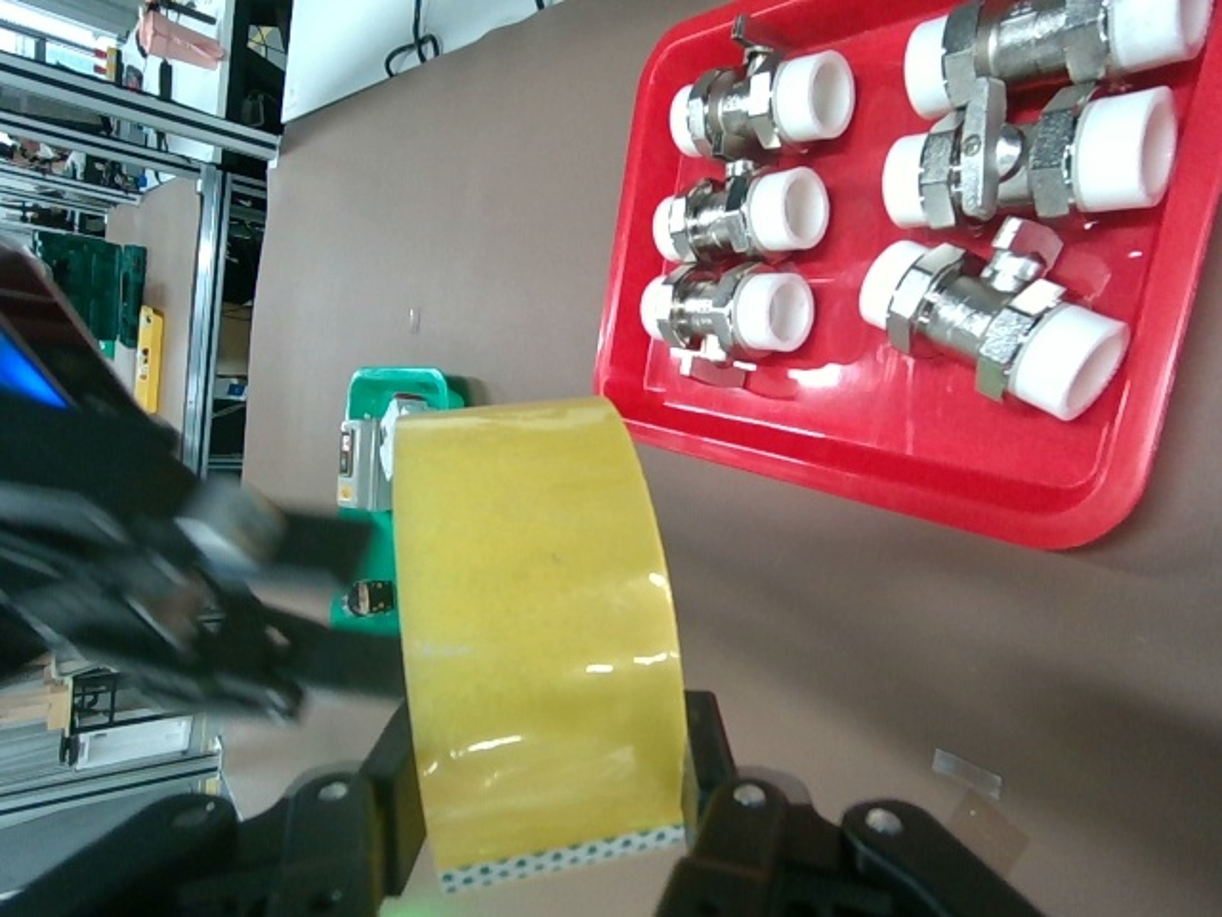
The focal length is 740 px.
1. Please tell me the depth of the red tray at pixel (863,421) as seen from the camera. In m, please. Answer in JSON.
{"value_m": 0.381}
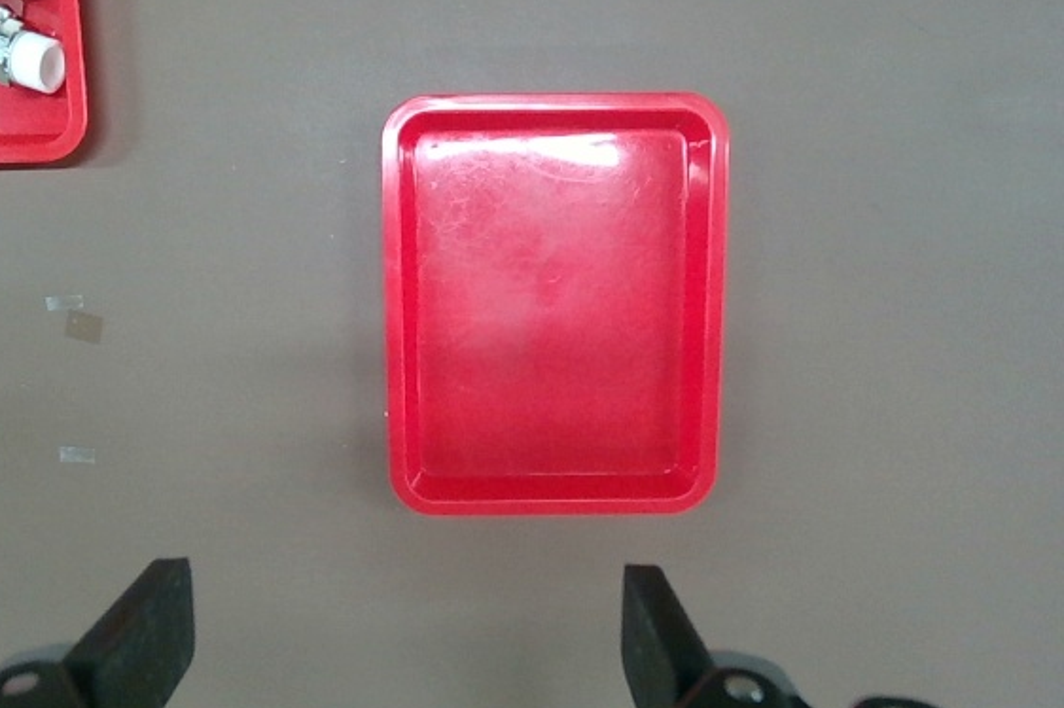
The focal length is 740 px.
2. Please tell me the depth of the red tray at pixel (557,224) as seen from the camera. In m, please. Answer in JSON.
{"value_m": 0.592}
